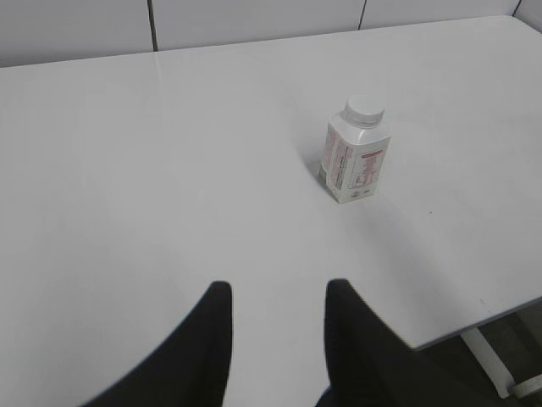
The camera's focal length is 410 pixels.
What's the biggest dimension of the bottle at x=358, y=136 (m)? 0.115 metres
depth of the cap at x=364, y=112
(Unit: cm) 38.4 centimetres
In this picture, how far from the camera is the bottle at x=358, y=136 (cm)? 39.3 centimetres
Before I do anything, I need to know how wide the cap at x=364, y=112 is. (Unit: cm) 3.5 centimetres
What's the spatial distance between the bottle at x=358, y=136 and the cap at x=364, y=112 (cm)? 2.3 centimetres
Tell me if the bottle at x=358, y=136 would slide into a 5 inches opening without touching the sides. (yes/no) yes
